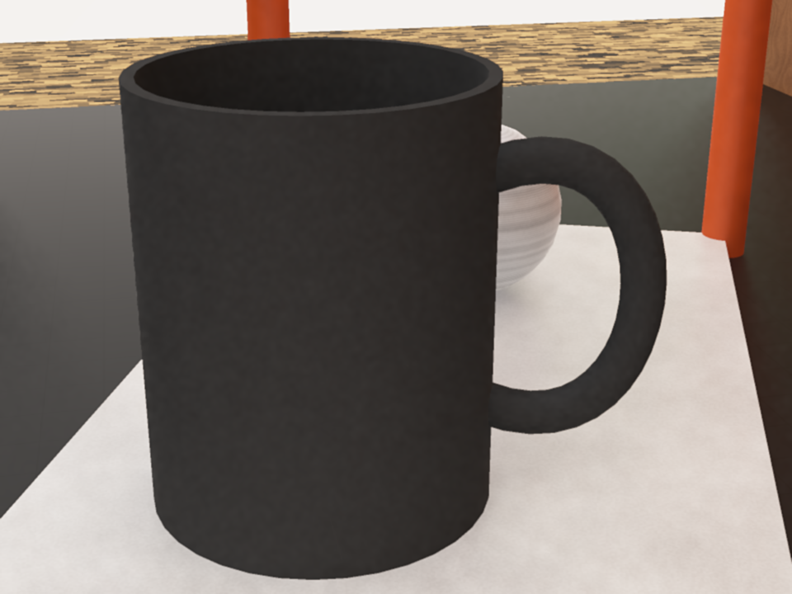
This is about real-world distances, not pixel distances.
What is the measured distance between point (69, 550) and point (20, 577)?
0.01 metres

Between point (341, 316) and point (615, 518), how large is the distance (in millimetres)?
89

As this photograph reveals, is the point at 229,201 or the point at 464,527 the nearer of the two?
the point at 229,201

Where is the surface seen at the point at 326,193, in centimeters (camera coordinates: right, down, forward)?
(-1.3, -1.9, 22.8)

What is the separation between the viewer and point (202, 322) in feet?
0.80

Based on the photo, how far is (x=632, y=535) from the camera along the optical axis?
27.5 cm

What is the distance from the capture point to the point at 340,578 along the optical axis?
0.852 ft

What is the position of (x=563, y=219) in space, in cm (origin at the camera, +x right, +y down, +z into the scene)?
(6.9, -3.2, 50.4)

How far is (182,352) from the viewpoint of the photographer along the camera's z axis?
250mm

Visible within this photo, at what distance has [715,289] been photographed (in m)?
0.41

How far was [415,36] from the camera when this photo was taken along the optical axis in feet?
16.14

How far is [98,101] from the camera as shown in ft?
12.61

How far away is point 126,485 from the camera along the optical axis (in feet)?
0.97

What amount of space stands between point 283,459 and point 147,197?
0.06 metres

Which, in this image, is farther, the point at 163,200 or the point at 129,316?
the point at 129,316

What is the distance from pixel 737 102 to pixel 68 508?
279 millimetres

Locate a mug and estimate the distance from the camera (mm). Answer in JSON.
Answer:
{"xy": [344, 295], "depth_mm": 236}

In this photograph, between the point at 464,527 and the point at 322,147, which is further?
the point at 464,527
